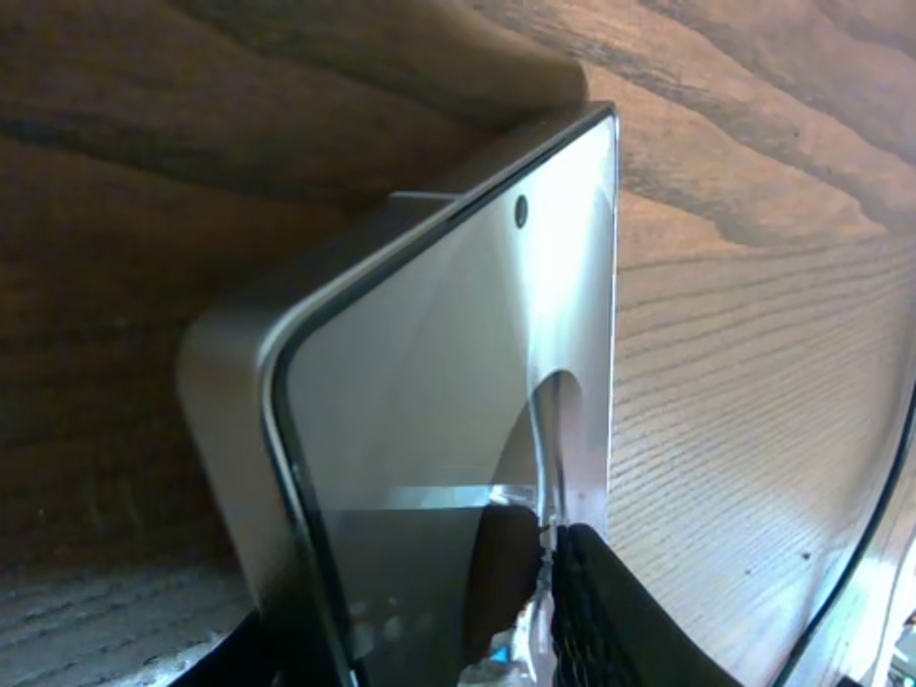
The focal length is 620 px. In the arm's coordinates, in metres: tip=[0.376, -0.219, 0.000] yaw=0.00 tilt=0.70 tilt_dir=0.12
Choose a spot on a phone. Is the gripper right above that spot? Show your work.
Phone: at (395, 373)
Spot straight below the gripper: (439, 563)
Offset right in the image ≈ -0.016 m
Offset up in the image ≈ 0.041 m
Image right, in the arm's axes = (cos(yaw), sin(yaw)) = (cos(0.00), sin(0.00)) = (1.000, 0.000)
Image up, in the arm's axes = (-sin(yaw), cos(yaw)) = (0.000, 1.000)
Move = offset right × image right + offset up × image up = -0.016 × (1.000, 0.000) + 0.041 × (0.000, 1.000) = (-0.016, 0.041) m
Goal = tip + move = (0.376, -0.219) + (-0.016, 0.041) = (0.360, -0.178) m
Distance to move = √((-0.016)² + 0.041²) = 0.044 m
Lined up (within 0.02 m)? 0.044 ≥ 0.02, so no
